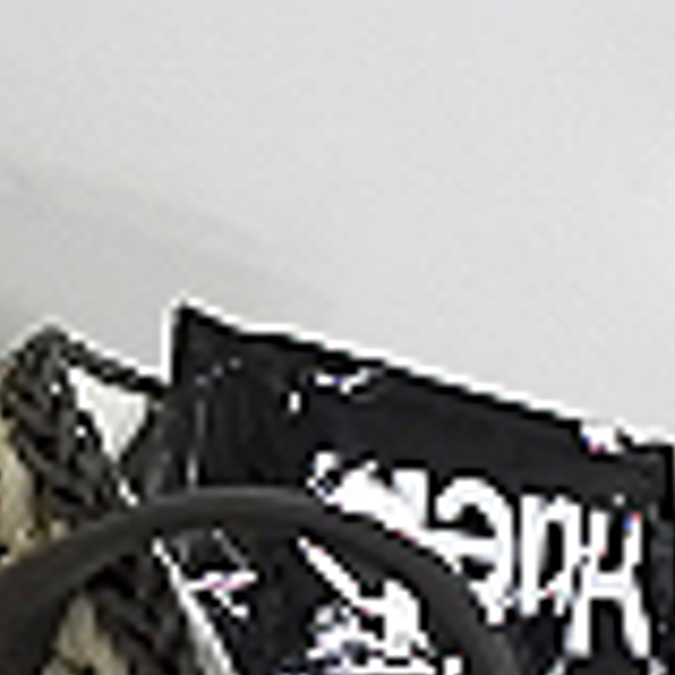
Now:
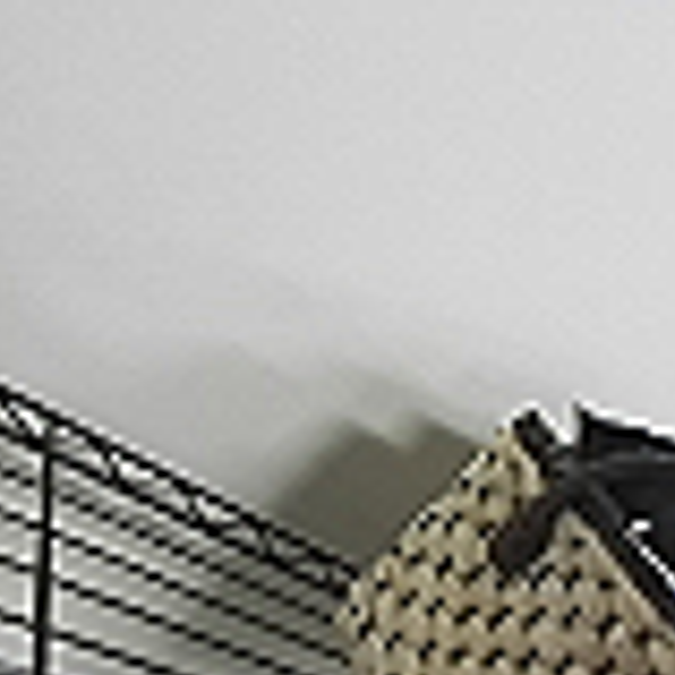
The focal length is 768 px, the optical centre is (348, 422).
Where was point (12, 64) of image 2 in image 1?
out of view
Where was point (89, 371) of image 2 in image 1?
out of view
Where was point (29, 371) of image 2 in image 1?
out of view
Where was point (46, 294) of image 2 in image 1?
out of view
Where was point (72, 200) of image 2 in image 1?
out of view
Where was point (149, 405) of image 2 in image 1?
out of view
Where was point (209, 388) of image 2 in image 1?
out of view
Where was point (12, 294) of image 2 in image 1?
out of view
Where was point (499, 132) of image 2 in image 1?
out of view
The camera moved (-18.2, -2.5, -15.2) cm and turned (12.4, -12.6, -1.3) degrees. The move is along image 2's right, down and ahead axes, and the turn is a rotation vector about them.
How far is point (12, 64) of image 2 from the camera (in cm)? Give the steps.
Match in image 1: out of view, so can't triangulate
Estimated depth ≈ 39.6 cm
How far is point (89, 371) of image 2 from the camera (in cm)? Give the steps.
Match in image 1: out of view, so can't triangulate
Estimated depth ≈ 49.5 cm
